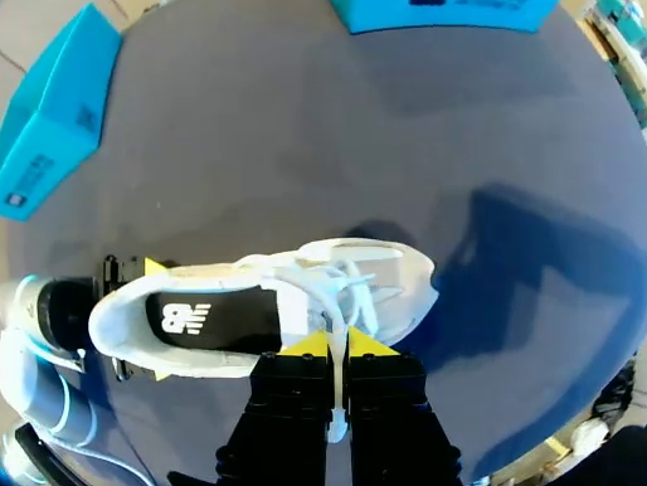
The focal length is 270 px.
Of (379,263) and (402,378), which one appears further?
(379,263)

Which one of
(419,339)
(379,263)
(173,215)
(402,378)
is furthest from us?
(173,215)

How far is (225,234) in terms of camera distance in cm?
25.8

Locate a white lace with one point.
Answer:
[335, 394]

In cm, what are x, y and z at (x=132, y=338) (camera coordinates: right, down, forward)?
(-17.1, 8.6, 18.1)

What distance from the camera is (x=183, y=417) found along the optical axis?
0.25 m

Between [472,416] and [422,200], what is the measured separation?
0.843 feet

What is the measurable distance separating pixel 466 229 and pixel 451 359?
13.6 centimetres

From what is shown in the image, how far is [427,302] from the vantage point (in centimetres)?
18.2

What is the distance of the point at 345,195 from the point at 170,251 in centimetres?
20.1

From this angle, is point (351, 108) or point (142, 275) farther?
point (351, 108)

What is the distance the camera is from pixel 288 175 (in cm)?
25.7

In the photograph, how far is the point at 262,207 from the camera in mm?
257

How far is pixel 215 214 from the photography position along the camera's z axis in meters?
0.26

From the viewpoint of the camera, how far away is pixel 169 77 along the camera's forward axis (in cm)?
28.1

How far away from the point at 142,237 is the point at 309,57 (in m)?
0.30

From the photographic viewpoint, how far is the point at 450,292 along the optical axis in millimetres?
238

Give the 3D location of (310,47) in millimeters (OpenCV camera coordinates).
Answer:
(-21, -244, 266)
